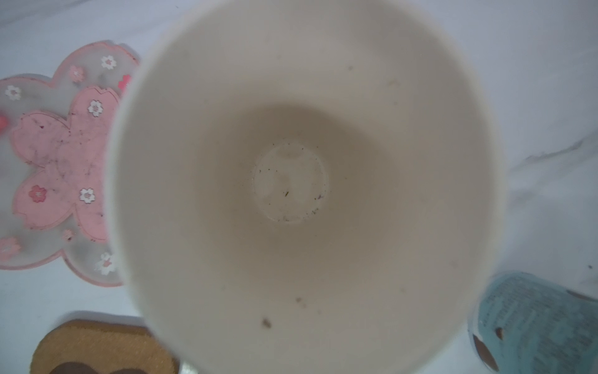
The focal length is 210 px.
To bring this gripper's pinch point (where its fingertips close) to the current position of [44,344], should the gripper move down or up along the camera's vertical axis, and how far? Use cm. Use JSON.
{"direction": "down", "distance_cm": 5.1}

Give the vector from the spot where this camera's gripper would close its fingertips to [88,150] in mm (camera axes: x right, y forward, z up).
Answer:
(-138, 49, 67)

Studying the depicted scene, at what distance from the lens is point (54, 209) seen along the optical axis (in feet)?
0.463

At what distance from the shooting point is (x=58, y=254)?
14.1 centimetres

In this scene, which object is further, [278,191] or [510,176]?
[510,176]

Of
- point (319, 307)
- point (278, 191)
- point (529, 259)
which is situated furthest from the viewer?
point (529, 259)

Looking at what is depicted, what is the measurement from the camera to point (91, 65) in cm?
14.6

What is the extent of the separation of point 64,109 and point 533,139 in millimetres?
346

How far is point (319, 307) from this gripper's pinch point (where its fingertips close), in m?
0.039

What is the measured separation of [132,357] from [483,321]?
237 mm

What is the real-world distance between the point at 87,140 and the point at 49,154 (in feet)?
0.085

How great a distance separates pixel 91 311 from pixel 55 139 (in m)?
0.112

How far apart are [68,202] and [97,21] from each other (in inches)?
4.77

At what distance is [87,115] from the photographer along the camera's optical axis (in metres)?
0.145

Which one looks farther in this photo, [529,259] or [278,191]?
[529,259]

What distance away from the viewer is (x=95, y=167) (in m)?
0.143

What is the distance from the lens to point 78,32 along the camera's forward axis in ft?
0.485

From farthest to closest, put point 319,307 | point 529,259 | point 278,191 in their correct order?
point 529,259 > point 278,191 > point 319,307

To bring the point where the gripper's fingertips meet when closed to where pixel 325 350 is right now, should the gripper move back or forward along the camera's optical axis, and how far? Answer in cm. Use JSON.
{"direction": "back", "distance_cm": 4.6}

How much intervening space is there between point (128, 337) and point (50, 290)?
0.201 feet

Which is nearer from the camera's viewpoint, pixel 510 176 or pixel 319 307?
pixel 319 307

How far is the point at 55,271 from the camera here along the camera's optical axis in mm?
141

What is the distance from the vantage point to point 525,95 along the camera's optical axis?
0.163 m

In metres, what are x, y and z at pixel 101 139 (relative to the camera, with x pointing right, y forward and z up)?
(-0.131, 0.144, 0.024)

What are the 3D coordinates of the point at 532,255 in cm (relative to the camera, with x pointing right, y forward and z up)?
(18.2, 15.8, -5.6)

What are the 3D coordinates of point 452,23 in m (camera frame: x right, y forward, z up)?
(0.125, 0.162, 0.112)

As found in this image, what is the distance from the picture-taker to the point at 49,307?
14.0 centimetres
